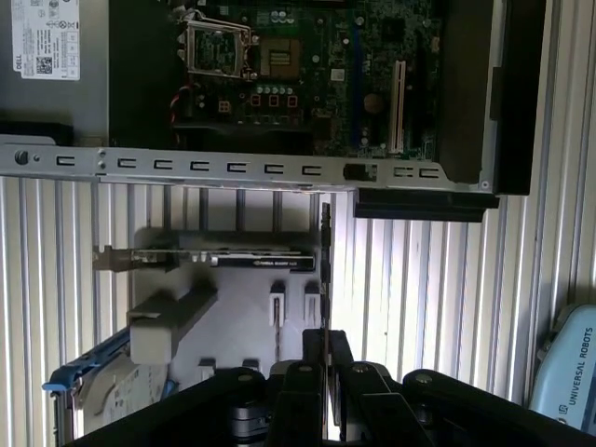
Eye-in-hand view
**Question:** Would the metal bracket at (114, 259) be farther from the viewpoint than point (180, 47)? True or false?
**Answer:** False

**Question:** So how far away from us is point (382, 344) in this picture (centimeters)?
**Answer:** 39.8 cm

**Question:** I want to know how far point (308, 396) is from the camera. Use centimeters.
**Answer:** 9.4 cm

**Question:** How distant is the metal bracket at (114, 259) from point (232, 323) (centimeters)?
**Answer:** 15.4 cm

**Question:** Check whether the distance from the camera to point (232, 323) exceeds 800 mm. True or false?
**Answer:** False

